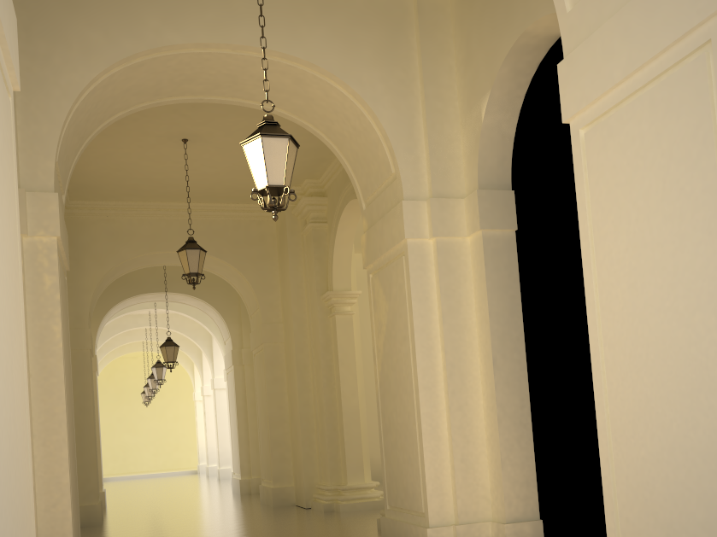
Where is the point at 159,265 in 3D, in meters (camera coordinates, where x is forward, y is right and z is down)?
(17.25, -4.55, -0.07)

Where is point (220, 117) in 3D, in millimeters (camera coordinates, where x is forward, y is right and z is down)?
(12301, -2184, -2342)

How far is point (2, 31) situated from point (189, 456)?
39178 millimetres

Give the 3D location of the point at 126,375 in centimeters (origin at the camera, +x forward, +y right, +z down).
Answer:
(4051, -1277, 581)

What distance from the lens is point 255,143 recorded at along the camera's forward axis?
20.7ft

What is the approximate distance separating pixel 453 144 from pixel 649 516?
5147mm

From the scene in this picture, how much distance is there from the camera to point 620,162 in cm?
496

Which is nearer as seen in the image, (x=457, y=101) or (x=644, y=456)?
(x=644, y=456)

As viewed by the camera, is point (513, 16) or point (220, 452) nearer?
point (513, 16)

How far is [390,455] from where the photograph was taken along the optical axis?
28.9ft

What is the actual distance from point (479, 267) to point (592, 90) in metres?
3.26

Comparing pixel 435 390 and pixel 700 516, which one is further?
pixel 435 390

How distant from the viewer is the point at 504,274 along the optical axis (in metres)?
8.21

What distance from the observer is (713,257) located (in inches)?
164

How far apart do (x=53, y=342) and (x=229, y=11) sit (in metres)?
3.91

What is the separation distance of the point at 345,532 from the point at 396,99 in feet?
20.3

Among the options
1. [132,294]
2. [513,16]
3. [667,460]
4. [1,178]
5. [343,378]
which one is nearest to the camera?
[1,178]

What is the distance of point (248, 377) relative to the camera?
66.8 feet

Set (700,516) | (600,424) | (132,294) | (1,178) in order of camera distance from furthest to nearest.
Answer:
(132,294) > (600,424) > (700,516) > (1,178)

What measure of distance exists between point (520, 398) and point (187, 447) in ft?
117

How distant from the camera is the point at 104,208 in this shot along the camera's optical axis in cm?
1578

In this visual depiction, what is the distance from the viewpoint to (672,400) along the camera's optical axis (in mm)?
4391

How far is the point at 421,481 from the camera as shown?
26.1ft
